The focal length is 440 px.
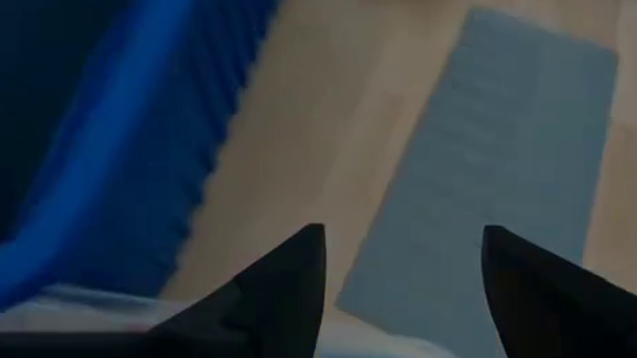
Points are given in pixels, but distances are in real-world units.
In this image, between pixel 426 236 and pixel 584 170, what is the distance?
177 mm

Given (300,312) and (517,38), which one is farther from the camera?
(517,38)

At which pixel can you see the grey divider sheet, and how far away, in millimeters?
[501, 180], 407 millimeters

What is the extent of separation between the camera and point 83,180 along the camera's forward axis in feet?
0.528

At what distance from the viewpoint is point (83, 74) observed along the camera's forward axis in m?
0.446

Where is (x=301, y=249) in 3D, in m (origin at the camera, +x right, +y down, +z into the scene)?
(-0.003, 0.014, 0.091)

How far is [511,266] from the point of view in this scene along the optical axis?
0.086m

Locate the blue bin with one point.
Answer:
(135, 153)

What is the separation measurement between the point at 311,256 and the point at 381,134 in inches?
14.23

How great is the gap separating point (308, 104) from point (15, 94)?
25.8 cm

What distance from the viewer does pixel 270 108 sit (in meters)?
0.459

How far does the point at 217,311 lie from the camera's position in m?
0.067

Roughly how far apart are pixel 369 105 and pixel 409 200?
4.50 inches

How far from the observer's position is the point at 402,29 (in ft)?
1.659

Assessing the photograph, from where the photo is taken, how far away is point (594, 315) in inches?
2.39

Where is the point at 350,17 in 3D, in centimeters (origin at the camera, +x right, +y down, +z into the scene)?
(3.9, -19.2, 51.7)

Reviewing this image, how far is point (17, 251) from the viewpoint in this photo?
0.151 meters

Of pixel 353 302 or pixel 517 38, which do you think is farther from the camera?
pixel 517 38

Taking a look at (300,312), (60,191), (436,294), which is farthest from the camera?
(436,294)
